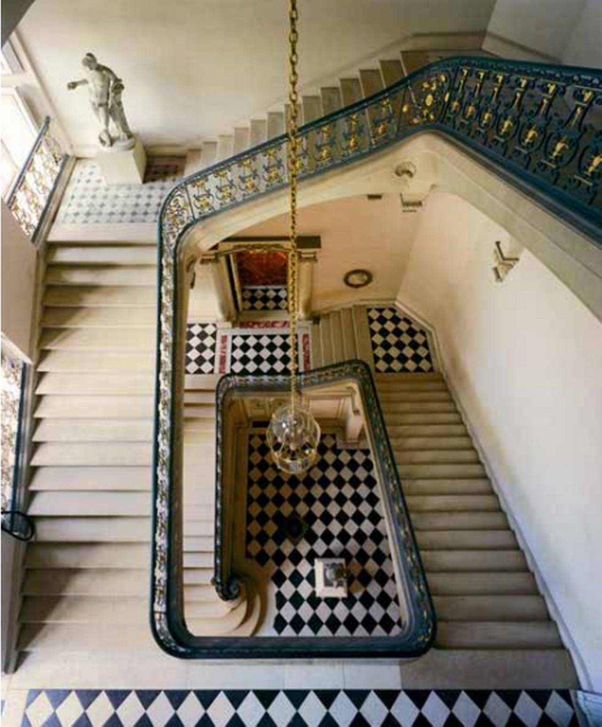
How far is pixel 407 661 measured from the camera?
14.5 ft

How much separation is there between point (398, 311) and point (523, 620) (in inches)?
205

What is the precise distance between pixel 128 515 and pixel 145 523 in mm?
197

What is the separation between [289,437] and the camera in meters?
3.53

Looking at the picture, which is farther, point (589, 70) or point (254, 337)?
point (254, 337)

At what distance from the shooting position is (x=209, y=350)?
7398mm

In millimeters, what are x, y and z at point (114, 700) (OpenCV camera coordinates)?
(-1842, 3337, 4445)

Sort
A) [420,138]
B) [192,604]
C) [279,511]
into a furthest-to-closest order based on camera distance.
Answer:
[279,511], [192,604], [420,138]

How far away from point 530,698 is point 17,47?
8659 mm

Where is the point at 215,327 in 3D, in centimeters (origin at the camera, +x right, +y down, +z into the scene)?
(-147, -61, 771)

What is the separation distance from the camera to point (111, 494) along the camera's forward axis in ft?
16.4

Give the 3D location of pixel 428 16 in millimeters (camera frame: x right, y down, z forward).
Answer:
(1449, -3941, 5094)

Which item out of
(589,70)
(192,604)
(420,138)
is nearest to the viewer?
(589,70)

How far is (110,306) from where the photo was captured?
17.5 feet

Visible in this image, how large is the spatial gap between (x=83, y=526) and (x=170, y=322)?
2.50 m

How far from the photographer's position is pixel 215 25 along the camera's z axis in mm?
5035

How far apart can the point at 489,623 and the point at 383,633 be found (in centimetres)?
190

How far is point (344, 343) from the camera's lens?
772 cm

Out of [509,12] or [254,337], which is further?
[254,337]

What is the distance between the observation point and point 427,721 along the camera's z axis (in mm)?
4207

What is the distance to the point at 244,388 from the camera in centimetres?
651

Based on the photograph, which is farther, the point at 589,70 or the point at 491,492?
the point at 491,492

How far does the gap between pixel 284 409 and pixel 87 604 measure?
332 centimetres
